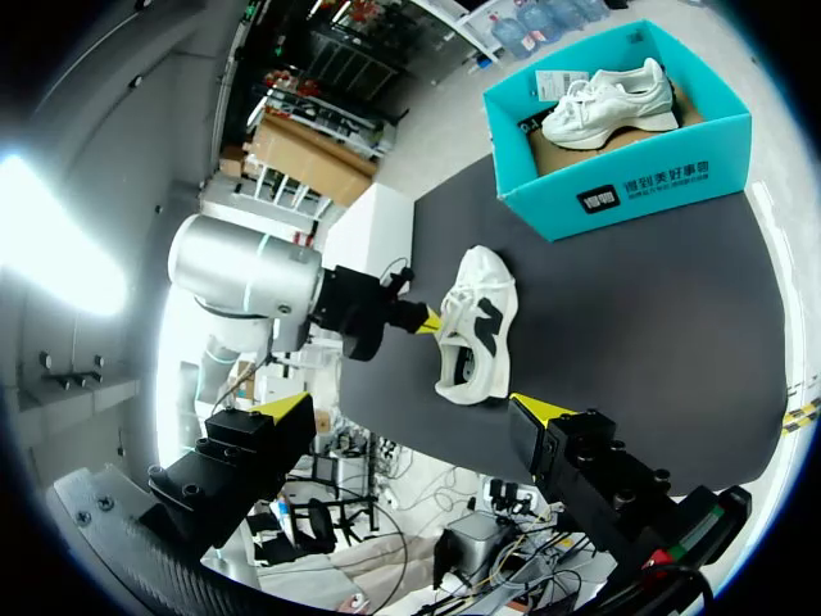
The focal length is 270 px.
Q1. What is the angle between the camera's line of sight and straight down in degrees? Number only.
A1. 55

